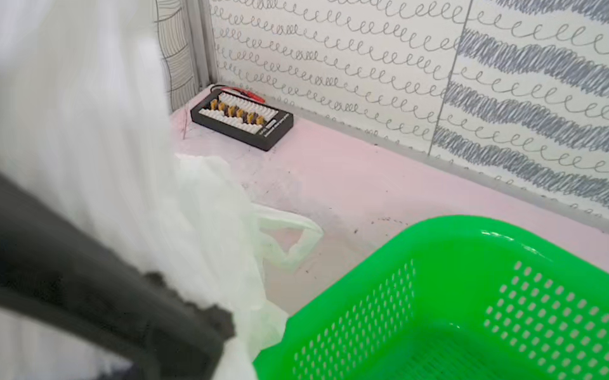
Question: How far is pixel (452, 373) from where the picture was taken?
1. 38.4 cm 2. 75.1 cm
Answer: 1

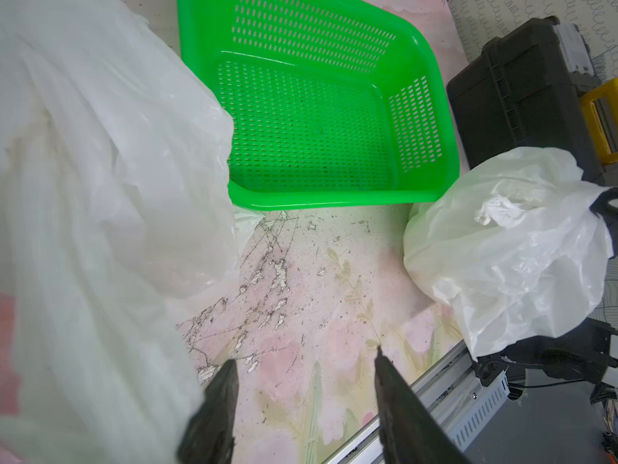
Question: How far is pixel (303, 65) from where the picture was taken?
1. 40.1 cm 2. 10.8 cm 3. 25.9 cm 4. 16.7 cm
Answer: 1

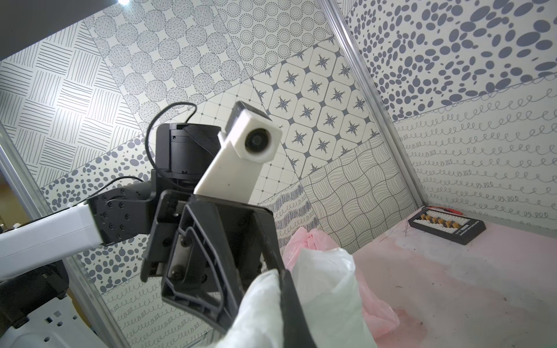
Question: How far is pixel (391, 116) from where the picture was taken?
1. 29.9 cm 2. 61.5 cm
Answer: 2

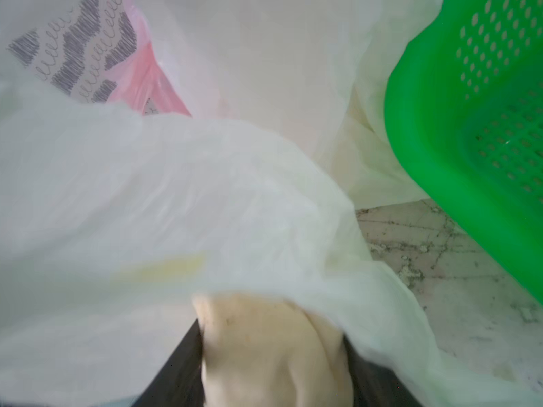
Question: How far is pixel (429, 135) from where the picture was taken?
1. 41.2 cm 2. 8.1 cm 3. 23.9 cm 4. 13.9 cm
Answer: 4

